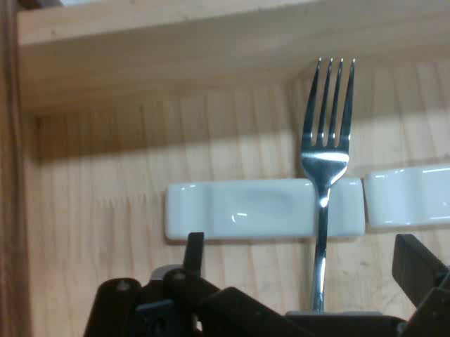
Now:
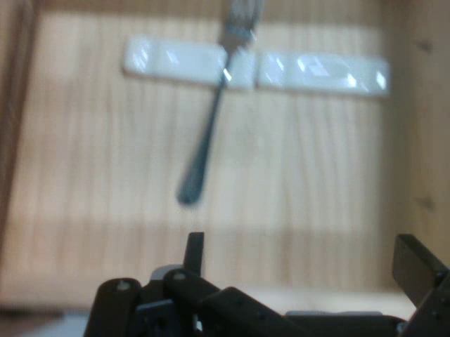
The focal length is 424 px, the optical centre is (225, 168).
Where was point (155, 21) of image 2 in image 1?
[197, 151]
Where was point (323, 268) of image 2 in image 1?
out of view
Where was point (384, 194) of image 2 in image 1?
out of view
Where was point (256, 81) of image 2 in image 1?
[367, 221]
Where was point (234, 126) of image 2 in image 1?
[347, 293]
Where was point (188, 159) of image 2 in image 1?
out of view
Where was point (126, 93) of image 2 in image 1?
hidden
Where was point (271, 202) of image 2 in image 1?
out of view
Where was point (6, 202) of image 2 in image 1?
out of view
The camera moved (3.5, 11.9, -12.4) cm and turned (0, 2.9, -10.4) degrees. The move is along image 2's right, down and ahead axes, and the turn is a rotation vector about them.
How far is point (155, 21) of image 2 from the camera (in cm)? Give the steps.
Same point in image 1: (197, 151)
Lens distortion: small
Corrected for the turn = (197, 151) rotated by (0, -2.9, 10.4) degrees = (179, 144)
Shift in y = 144 − 21 = 123 px
Pixels from centre = 144 − 168 = -24 px
Depth = (focal length × move down − pixels from centre × move ahead) ÷ shift = (424 × 11.9 − (-24) × (-12.4)) ÷ 123 = (5045.6 − 297.6) ÷ 123 = 4748 ÷ 123 = 38.6 cm
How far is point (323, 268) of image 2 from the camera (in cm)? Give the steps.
Same point in image 1: out of view, so can't triangulate
Estimated depth ≈ 35.0 cm
